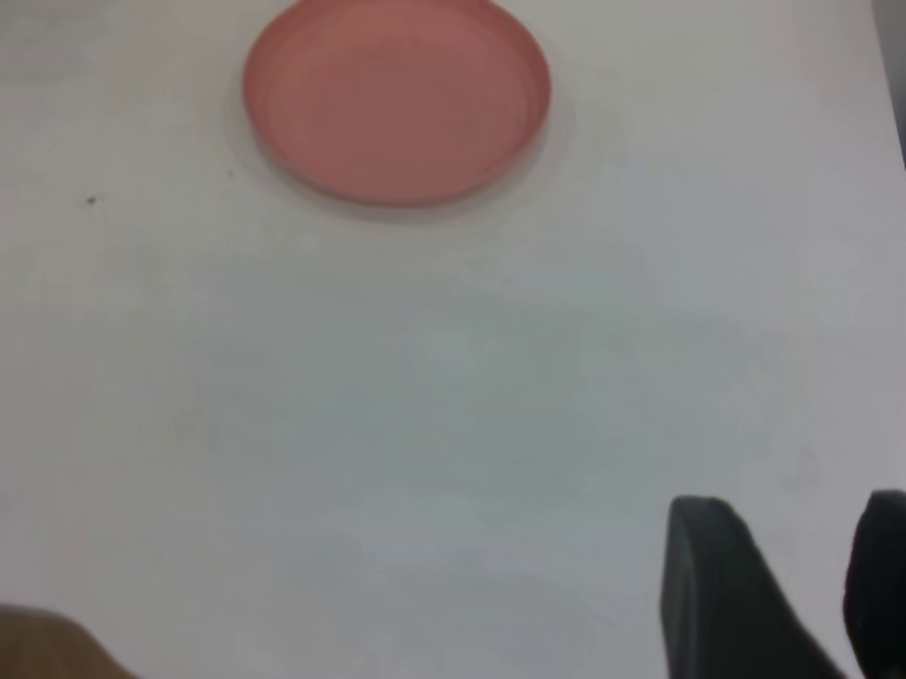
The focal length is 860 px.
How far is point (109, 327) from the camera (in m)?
0.495
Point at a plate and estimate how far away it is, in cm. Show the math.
Pixel: (397, 101)
Endpoints: (245, 103), (548, 103)
Span in pixels = 548 − 245 = 303 px
True span ≈ 20.0 cm
Depth = focal length × true span ÷ span in pixels = 860 × 20.0 ÷ 303 = 56.8 cm
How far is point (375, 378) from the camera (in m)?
0.484
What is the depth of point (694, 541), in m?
0.110
